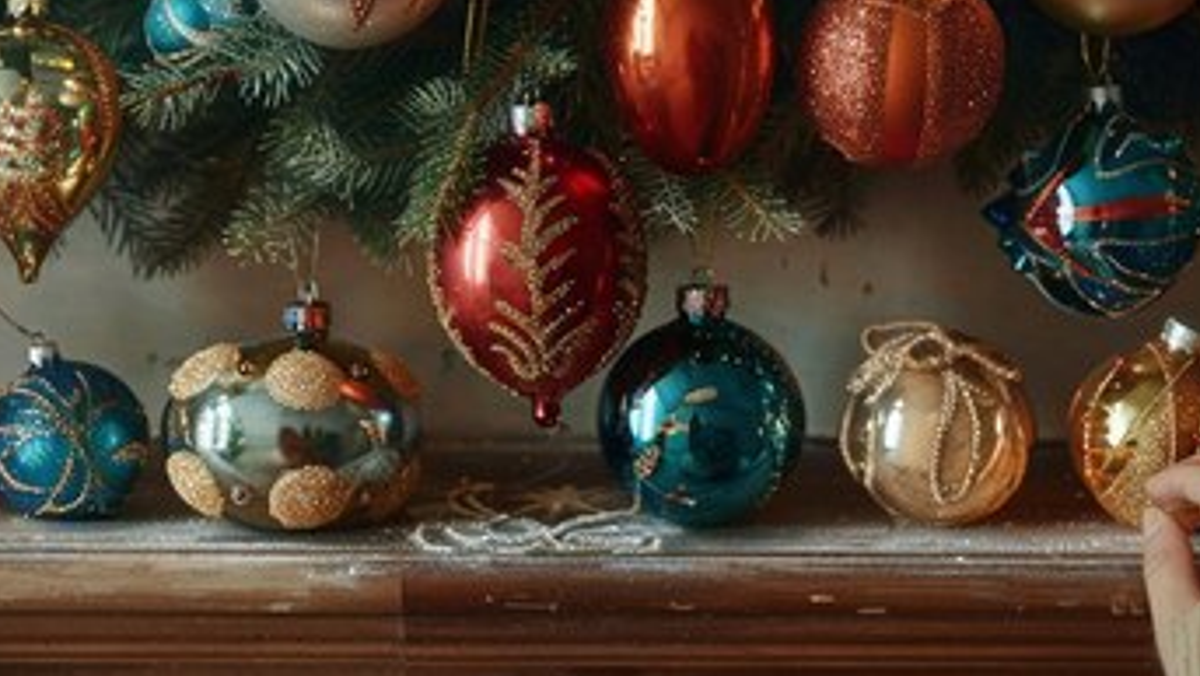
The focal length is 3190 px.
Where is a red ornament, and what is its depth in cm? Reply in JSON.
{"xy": [540, 267], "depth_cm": 113.5}
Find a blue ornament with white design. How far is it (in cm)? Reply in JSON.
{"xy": [1103, 211], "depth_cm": 116.7}
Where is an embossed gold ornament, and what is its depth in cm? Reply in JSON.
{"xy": [26, 127], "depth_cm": 114.8}
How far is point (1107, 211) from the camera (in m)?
1.166
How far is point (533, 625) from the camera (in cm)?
114.6
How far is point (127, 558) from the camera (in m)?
1.153
